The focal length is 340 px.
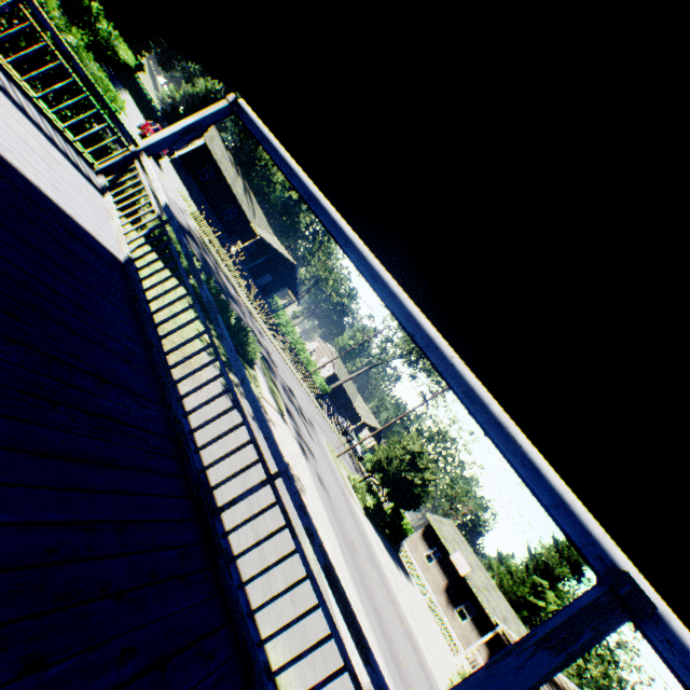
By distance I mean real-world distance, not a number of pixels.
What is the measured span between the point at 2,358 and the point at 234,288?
26710 mm

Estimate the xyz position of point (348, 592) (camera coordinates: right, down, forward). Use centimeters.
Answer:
(12, 775, 1081)

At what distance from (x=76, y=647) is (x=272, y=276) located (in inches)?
1963

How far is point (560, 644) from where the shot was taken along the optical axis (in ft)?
9.40

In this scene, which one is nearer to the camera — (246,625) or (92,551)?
(92,551)

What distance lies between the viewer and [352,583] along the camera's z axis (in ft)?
38.9

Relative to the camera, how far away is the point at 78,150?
22.3 feet

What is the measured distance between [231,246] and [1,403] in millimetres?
43200

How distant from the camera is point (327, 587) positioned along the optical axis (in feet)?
30.9

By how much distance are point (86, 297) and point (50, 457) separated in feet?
7.87

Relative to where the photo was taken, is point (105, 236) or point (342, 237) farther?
point (105, 236)

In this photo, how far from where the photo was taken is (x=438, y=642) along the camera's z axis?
25.3 metres

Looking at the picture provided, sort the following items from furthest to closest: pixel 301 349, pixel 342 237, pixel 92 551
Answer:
pixel 301 349 → pixel 342 237 → pixel 92 551

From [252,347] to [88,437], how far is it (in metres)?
13.3

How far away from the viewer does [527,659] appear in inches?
112

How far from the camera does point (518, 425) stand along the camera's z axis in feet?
12.2

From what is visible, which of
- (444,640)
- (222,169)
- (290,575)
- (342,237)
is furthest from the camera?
(222,169)

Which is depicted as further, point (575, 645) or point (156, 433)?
point (156, 433)

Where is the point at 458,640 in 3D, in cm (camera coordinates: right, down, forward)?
(964, 2509, 2925)

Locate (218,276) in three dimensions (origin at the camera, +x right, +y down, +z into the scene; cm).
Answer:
(-857, -463, 2334)

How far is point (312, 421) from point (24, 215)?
988 inches

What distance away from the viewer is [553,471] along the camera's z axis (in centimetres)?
352

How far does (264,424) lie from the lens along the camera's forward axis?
420 centimetres
